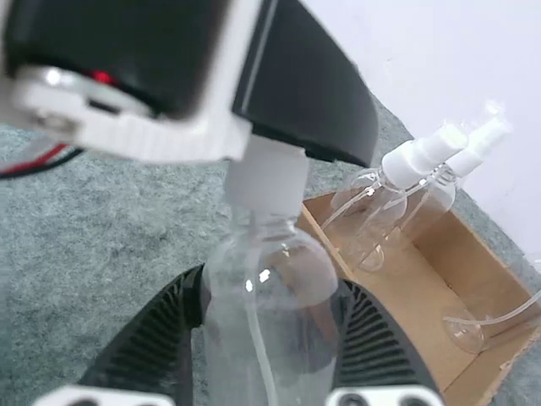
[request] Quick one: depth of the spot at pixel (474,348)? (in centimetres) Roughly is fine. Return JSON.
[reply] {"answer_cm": 31}
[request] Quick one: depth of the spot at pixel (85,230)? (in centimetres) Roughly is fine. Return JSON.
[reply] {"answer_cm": 24}
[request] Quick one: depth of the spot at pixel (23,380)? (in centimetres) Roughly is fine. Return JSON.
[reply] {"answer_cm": 18}
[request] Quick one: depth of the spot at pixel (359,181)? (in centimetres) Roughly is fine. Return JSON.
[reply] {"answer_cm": 24}
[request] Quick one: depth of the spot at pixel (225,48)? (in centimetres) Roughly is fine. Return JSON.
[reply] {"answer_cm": 6}
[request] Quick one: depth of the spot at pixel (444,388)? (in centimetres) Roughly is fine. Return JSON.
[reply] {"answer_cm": 28}
